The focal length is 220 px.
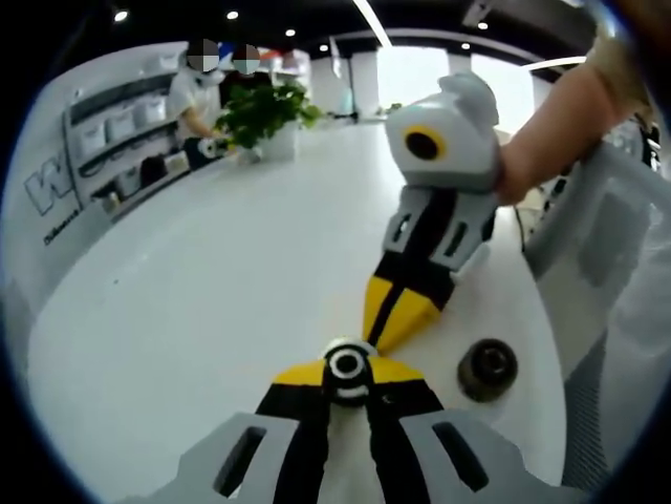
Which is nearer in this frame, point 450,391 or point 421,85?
point 450,391

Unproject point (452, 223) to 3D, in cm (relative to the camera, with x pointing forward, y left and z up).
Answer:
(12.6, -6.8, 2.2)

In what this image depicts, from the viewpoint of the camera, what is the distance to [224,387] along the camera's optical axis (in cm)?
12.4

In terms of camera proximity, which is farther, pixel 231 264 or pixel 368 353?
pixel 231 264

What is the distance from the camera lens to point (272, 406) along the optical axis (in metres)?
0.064

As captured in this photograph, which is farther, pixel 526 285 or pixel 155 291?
pixel 155 291

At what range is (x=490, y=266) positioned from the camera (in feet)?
0.648

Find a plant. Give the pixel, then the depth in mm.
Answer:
(261, 113), 553 mm

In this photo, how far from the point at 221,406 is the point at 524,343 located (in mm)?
231

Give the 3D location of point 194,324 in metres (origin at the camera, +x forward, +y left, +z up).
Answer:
(0.170, 0.139, -0.063)

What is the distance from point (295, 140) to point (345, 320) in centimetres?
70.6

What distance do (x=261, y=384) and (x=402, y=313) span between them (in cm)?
10.6

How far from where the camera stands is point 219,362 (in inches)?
5.55

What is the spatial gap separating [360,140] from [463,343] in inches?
36.55

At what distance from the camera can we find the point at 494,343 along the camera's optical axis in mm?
113

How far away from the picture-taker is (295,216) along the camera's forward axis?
0.319m

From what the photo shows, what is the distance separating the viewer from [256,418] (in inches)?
2.13

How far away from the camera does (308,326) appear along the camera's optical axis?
0.548 ft
